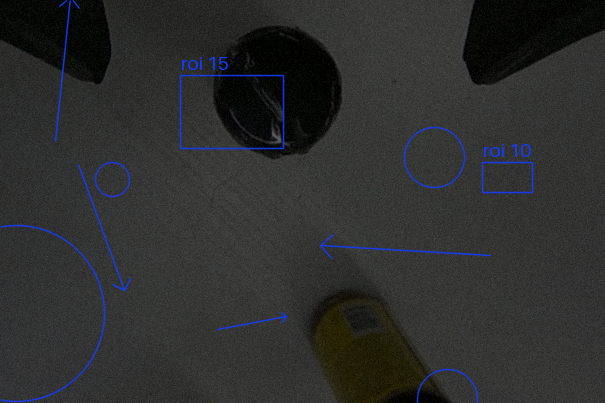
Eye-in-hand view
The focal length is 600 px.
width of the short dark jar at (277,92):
0.040 m
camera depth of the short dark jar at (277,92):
0.185 m
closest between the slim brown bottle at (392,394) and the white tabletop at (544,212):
The slim brown bottle
